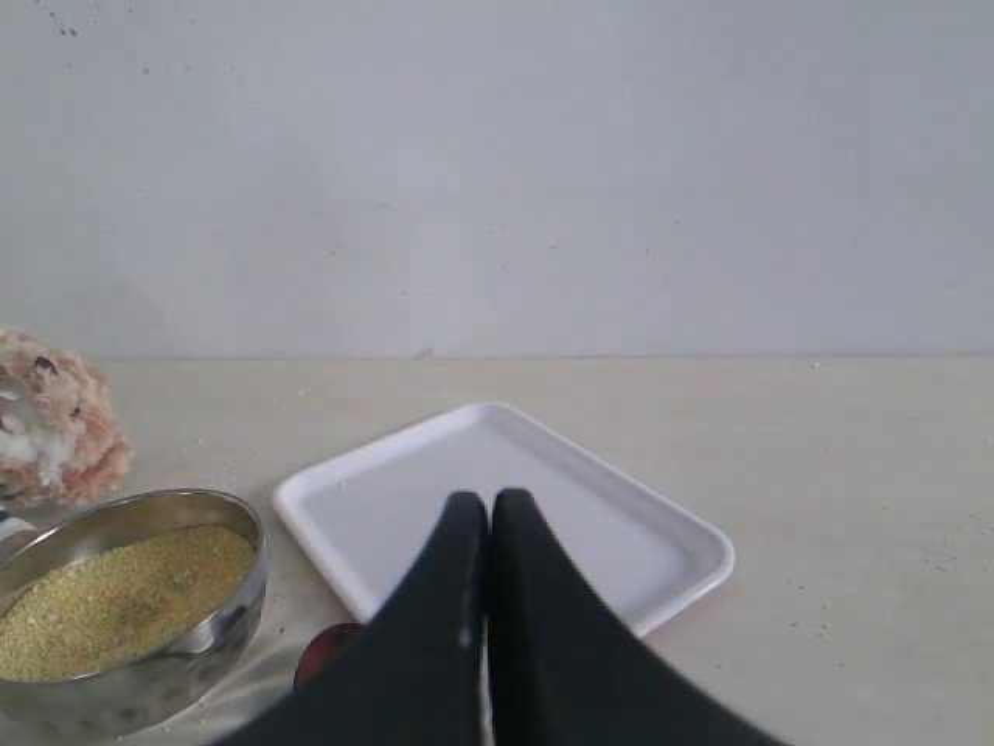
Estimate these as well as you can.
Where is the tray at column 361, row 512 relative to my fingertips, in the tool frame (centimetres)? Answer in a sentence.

It's 8.4 cm left, 21.3 cm down and 33.8 cm forward in the gripper's frame.

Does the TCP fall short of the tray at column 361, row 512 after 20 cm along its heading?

yes

